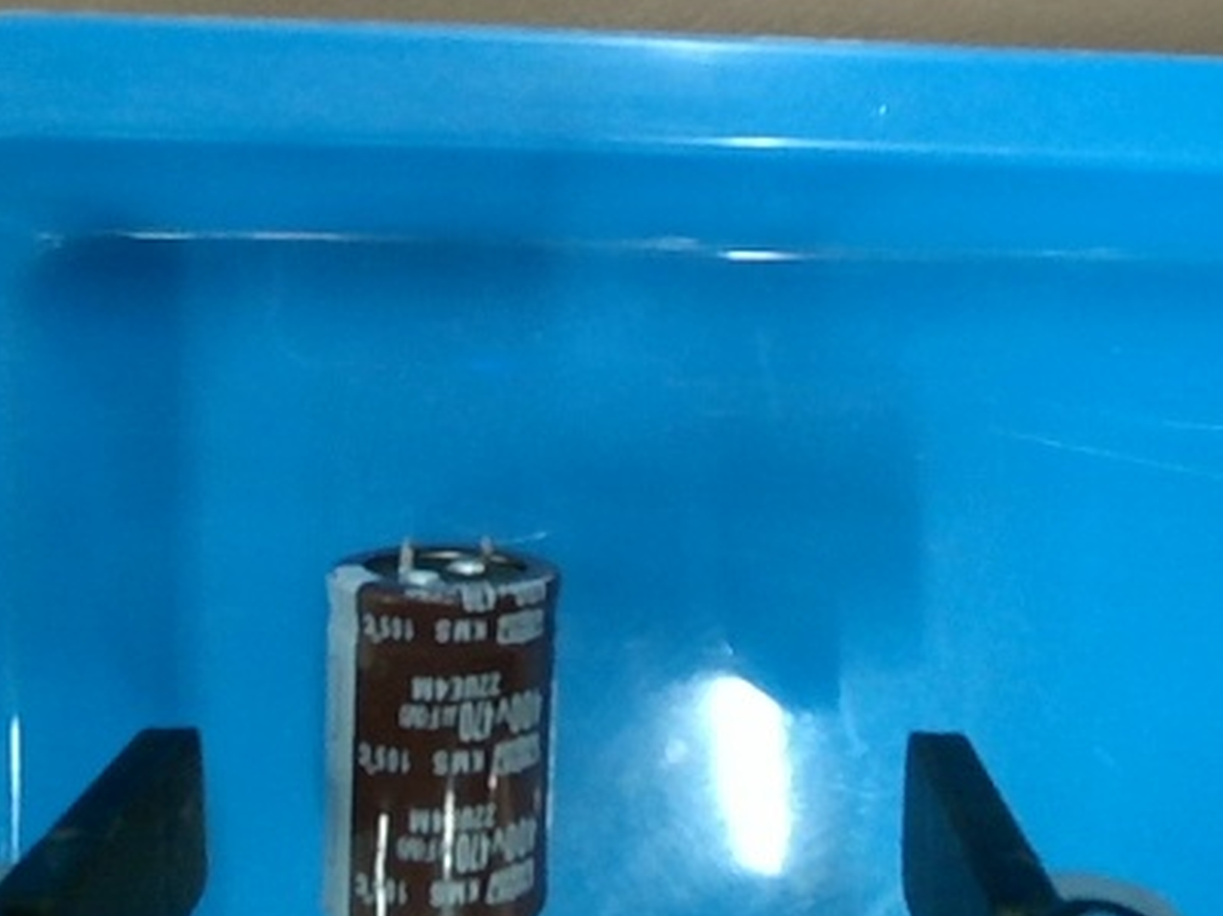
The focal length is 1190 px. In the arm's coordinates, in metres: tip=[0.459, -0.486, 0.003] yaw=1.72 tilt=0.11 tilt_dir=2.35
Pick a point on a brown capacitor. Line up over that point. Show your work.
Brown capacitor: at (439, 635)
Where the gripper would land: (554, 799)
Gap right in the image ≈ -0.014 m
Gap up in the image ≈ 0.027 m
Image right, in the arm's axes = (cos(yaw), sin(yaw)) = (cos(1.72), sin(1.72)) = (-0.149, 0.989)
Image up, in the arm's axes = (-sin(yaw), cos(yaw)) = (-0.989, -0.149)
Move = gap right · image right + gap up · image up = -0.014 · (-0.149, 0.989) + 0.027 · (-0.989, -0.149) = (-0.025, -0.018) m
Target = tip + move = (0.459, -0.486) + (-0.025, -0.018) = (0.434, -0.504) m
Distance to move = √((-0.025)² + (-0.018)²) = 0.031 m
Lined up already (within 0.02 m)? 0.031 ≥ 0.02, so no
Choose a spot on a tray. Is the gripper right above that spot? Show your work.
Tray: at (1104, 415)
Where the gripper would land: (554, 799)
Gap right in the image ≈ 0.084 m
Gap up in the image ≈ 0.051 m
Image right, in the arm's axes = (cos(yaw), sin(yaw)) = (cos(1.72), sin(1.72)) = (-0.149, 0.989)
Image up, in the arm's axes = (-sin(yaw), cos(yaw)) = (-0.989, -0.149)
Move = gap right · image right + gap up · image up = 0.084 · (-0.149, 0.989) + 0.051 · (-0.989, -0.149) = (-0.063, 0.075) m
Target = tip + move = (0.459, -0.486) + (-0.063, 0.075) = (0.396, -0.411) m
Distance to move = √((-0.063)² + 0.075²) = 0.098 m
Lined up (within 0.02 m)? 0.098 ≥ 0.02, so no
